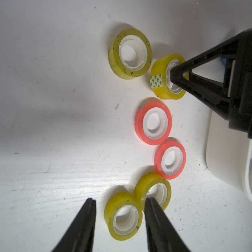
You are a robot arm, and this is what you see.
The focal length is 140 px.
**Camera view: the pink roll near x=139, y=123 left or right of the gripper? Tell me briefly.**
I'd say right.

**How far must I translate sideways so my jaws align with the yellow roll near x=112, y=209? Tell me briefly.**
Something like 0.5 inches left.

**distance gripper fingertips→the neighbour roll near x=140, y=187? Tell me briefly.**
Distance is 3.6 inches.

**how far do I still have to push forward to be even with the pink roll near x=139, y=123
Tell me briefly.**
About 3.7 inches.

